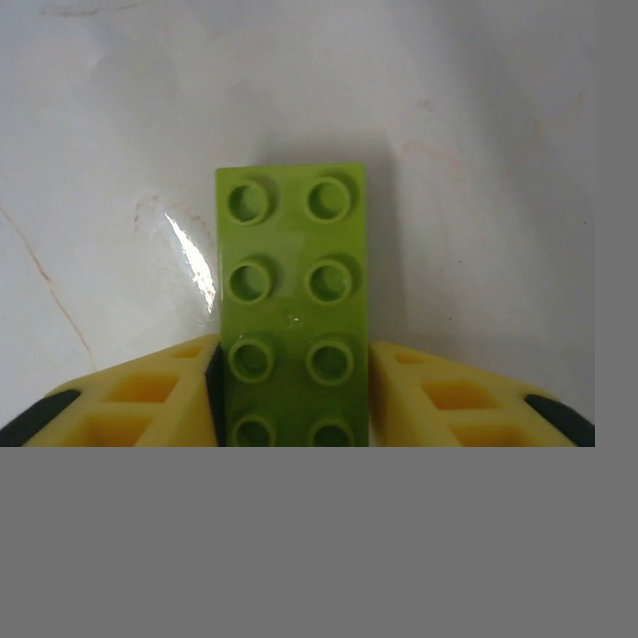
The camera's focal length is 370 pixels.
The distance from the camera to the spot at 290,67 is 9 centimeters.
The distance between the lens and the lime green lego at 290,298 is 8 centimeters.
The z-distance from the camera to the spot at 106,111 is 10 centimeters.
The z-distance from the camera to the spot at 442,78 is 9 centimeters.
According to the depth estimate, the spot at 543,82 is 8 centimeters from the camera.
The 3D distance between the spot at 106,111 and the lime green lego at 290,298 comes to 7 centimeters.
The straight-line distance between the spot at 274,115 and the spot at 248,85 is 1 centimeter.
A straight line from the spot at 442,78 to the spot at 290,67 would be 4 centimeters long.
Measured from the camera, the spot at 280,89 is 9 centimeters away.
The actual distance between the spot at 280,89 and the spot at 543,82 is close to 6 centimeters.
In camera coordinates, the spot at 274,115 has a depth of 9 centimeters.
